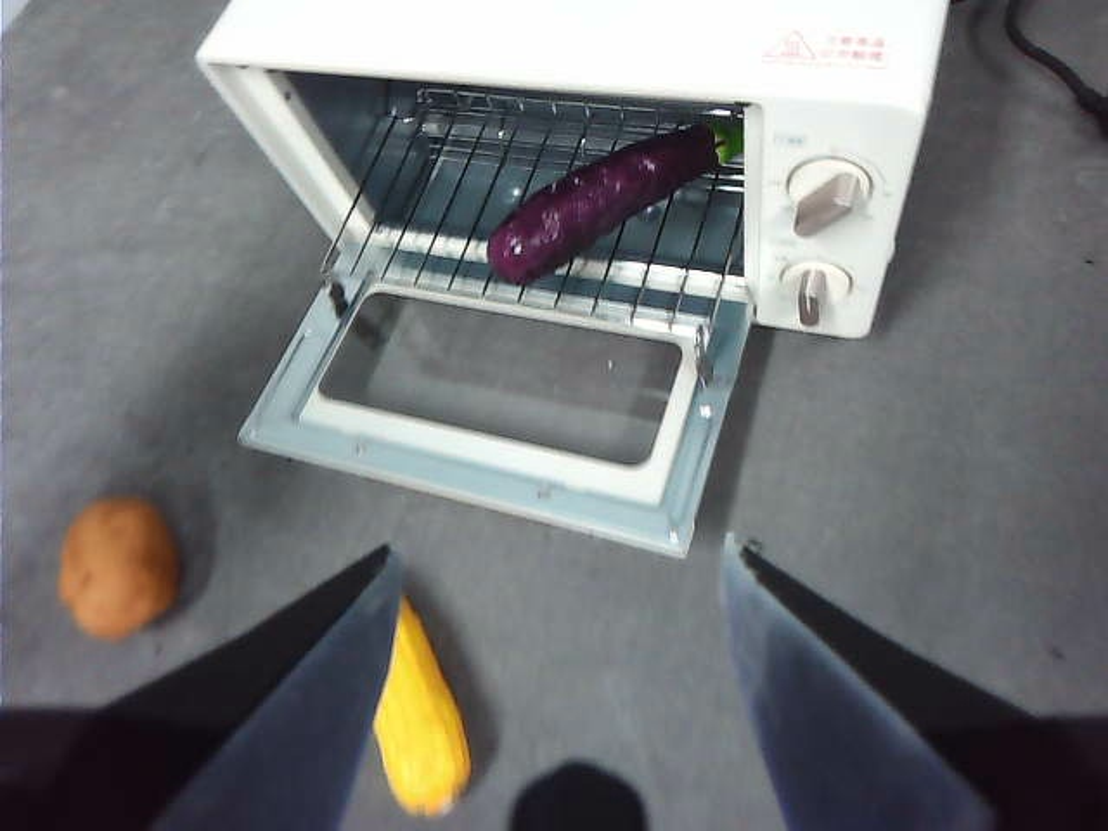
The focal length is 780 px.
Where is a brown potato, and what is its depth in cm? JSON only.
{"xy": [118, 568], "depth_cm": 45.8}
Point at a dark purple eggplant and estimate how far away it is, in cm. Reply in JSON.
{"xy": [601, 201], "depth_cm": 42.6}
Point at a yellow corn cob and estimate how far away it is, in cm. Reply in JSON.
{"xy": [423, 727], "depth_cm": 39.8}
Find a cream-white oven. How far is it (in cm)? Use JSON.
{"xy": [608, 38], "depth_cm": 35.0}
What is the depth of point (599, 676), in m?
0.430
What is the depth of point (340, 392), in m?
0.546
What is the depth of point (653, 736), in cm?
41.2
